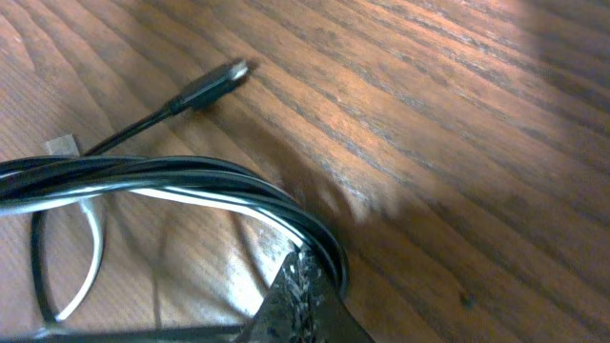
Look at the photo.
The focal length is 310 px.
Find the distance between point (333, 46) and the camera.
about 10.9 cm
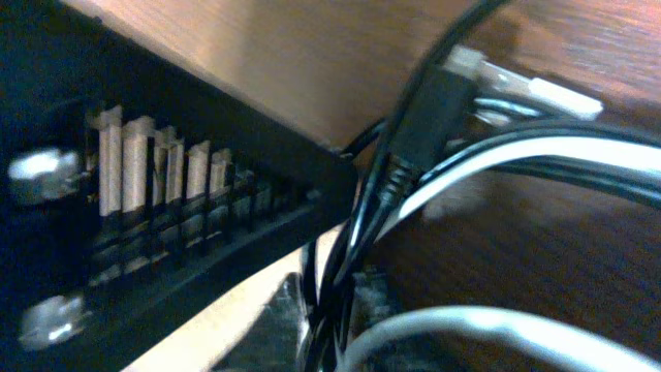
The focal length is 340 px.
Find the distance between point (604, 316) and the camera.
about 6.9 cm
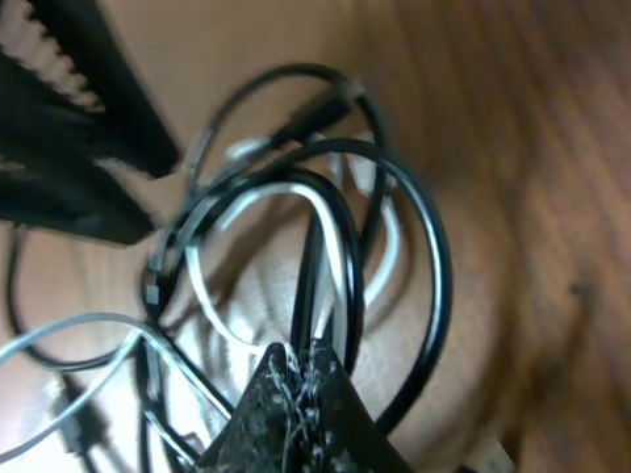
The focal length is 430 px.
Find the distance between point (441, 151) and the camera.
about 17.1 cm
